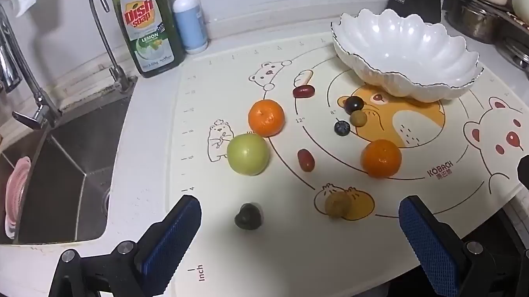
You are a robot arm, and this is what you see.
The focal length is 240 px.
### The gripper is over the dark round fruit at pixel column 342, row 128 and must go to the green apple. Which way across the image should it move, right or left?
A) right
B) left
B

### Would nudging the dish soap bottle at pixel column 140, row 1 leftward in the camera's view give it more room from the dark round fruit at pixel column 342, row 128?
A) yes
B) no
A

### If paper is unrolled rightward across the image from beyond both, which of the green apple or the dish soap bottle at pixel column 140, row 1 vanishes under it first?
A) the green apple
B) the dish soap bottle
B

